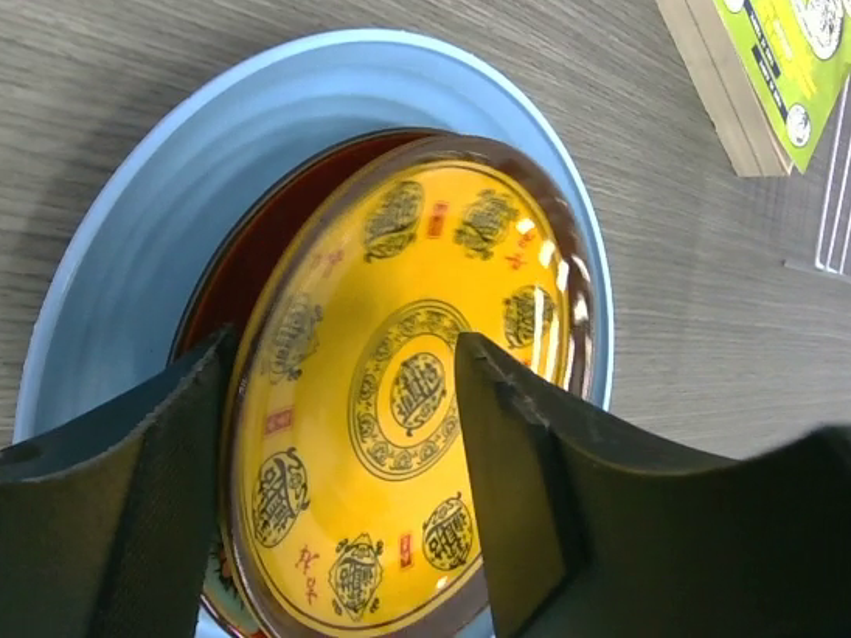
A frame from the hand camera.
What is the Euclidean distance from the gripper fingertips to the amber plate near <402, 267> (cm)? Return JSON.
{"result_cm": 2}

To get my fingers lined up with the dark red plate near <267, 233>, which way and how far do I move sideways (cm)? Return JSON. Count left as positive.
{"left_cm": 2}

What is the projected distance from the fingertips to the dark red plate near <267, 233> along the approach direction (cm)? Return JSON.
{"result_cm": 1}

